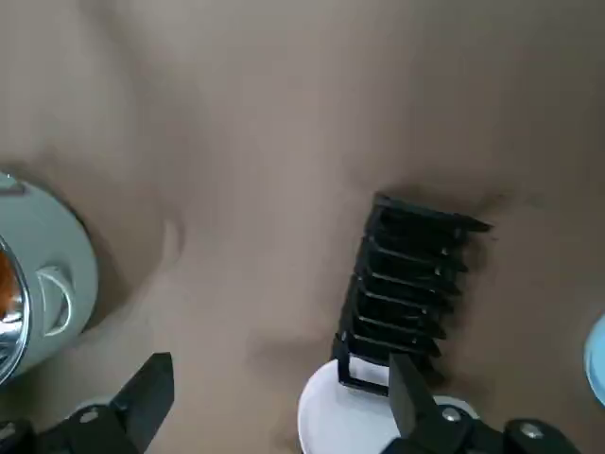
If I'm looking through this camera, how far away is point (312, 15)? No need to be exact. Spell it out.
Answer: four hundred thirty-two millimetres
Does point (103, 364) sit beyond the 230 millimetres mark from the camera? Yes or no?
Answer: yes
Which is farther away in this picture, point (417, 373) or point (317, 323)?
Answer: point (317, 323)
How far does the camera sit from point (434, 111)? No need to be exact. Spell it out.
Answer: four hundred forty-four millimetres
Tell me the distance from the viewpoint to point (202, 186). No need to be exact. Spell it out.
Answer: four hundred seventy-four millimetres
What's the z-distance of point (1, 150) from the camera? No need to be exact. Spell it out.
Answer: four hundred seventy-eight millimetres
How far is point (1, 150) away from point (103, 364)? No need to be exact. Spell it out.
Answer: three hundred twenty-two millimetres
